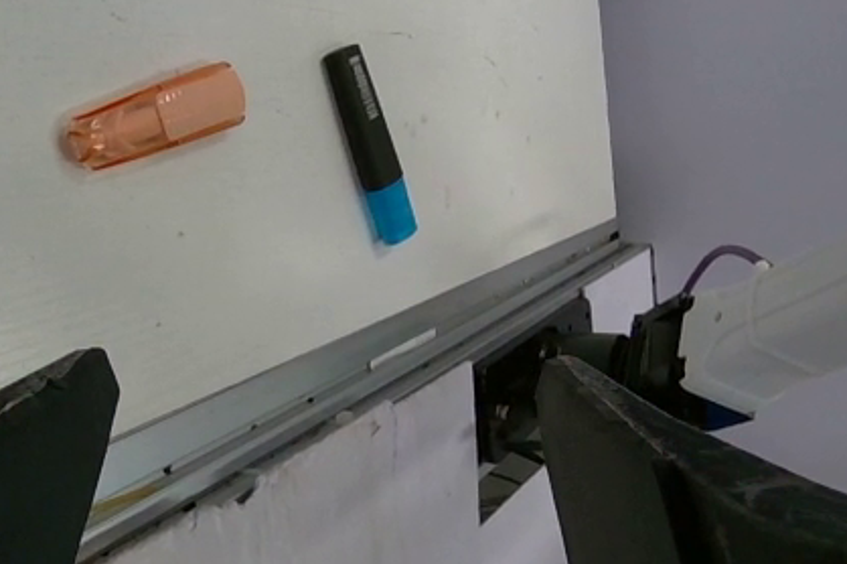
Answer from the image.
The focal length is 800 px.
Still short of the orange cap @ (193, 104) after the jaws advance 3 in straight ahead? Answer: Yes
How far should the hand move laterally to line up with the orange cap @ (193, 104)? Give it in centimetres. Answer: 5.8 cm left to line up with the orange cap @ (193, 104).
